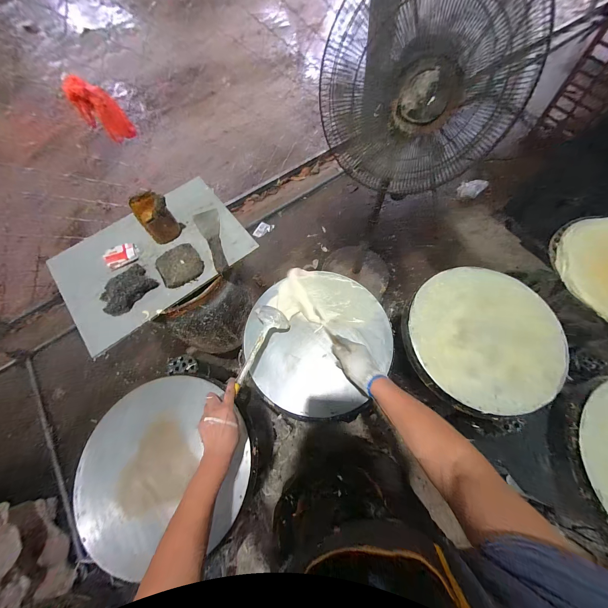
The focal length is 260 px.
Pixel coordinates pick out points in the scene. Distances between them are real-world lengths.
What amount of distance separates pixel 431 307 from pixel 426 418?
35.0 centimetres

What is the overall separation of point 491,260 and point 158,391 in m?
2.124

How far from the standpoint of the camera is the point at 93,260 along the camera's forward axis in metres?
0.661

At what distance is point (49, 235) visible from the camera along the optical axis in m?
1.518

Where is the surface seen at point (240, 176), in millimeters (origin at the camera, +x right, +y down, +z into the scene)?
(-533, -1065, 2145)

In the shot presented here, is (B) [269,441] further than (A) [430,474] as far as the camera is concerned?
Yes

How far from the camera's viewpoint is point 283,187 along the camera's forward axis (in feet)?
6.717

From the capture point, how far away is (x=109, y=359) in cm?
145.9

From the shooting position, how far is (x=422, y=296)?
0.715 meters

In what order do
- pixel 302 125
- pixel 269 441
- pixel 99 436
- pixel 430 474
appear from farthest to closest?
pixel 302 125 → pixel 269 441 → pixel 99 436 → pixel 430 474

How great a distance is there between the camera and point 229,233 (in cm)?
72.4

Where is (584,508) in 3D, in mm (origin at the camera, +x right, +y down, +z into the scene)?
(660, 480, 602)

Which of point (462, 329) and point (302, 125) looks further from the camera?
point (302, 125)

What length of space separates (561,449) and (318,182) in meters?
1.977

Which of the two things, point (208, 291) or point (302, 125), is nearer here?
point (208, 291)

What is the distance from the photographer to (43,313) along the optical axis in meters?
1.599

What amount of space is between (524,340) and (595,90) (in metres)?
2.218

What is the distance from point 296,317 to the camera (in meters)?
0.704

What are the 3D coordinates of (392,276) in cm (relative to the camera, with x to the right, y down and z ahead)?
(56.1, -17.5, 162.9)

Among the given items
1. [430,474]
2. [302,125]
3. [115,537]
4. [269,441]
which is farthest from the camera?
[302,125]

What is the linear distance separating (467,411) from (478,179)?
2.050 meters

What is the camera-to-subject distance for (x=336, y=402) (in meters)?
0.631

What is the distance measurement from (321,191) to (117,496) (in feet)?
6.446
